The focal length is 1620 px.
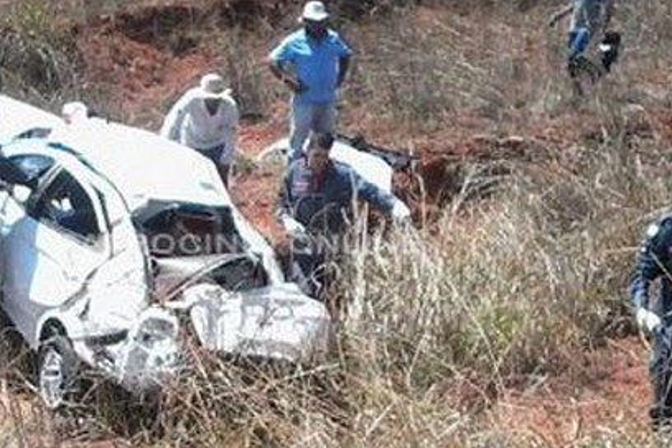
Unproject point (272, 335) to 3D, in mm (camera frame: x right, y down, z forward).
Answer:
(-333, 584, 8515)

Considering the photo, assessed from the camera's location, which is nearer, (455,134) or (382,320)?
(382,320)

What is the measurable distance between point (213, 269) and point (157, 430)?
2.17 m

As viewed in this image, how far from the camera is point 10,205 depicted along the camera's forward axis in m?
10.6

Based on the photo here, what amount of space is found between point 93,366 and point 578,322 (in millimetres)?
3096

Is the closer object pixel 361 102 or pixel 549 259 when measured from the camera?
pixel 549 259

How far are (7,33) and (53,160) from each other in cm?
869

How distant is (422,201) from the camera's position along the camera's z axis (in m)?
12.2

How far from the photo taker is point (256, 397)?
262 inches

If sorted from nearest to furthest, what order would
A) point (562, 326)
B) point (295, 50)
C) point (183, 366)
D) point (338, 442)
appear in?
point (338, 442) < point (183, 366) < point (562, 326) < point (295, 50)

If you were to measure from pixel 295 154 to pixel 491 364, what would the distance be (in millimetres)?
4334

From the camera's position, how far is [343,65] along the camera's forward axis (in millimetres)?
13870

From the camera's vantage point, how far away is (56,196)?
10287mm

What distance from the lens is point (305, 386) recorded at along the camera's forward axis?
7329 millimetres

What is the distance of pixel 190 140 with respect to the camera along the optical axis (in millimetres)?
12401

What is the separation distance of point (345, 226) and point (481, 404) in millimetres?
3433

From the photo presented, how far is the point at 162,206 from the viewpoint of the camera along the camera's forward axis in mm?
9883

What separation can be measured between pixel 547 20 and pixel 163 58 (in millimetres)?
5470

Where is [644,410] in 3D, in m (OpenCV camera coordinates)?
(1.54, 0.93, 8.16)

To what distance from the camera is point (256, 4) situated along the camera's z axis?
21567mm

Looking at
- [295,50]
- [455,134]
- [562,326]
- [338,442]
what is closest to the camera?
[338,442]

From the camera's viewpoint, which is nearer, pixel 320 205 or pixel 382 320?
pixel 382 320

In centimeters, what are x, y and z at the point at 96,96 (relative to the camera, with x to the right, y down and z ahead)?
(-265, -141, 1785)
